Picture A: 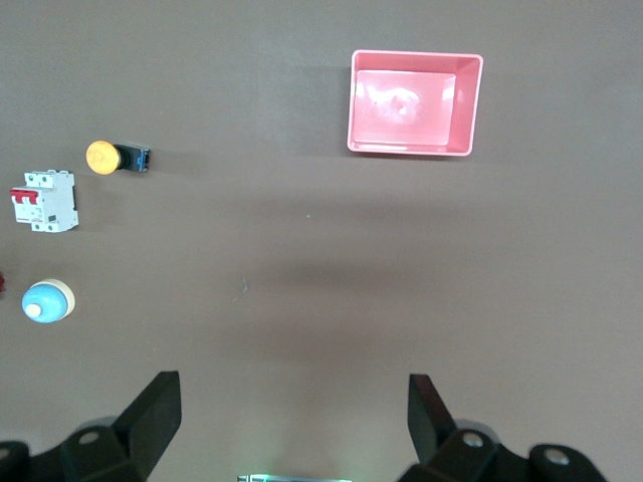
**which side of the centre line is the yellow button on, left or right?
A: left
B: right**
A

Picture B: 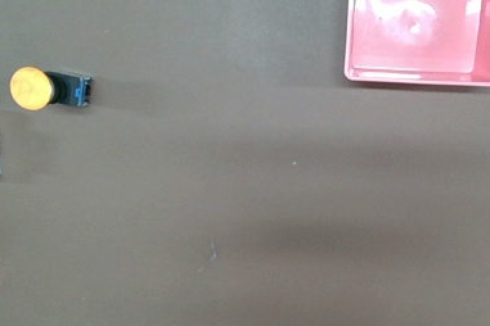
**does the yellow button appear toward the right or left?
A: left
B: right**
A

